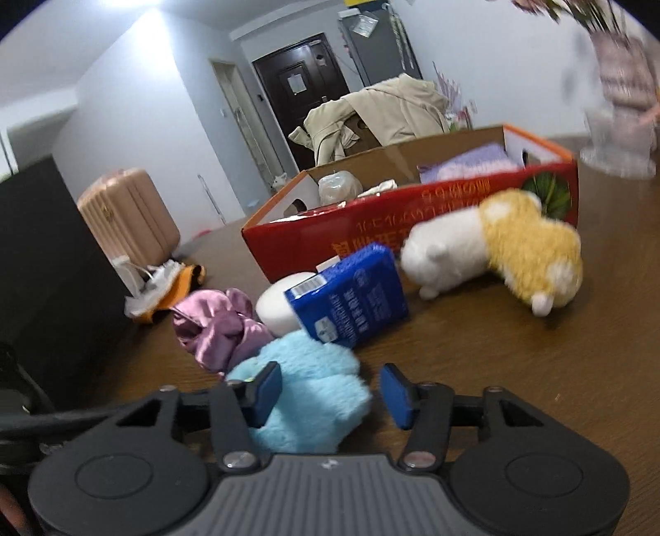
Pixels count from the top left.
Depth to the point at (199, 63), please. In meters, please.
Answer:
2.253 meters
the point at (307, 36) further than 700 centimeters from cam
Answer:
No
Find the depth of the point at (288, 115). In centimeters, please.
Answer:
402.7 centimeters
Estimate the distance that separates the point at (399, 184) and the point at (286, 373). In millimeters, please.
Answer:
378 millimeters
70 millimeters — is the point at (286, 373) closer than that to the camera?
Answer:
No
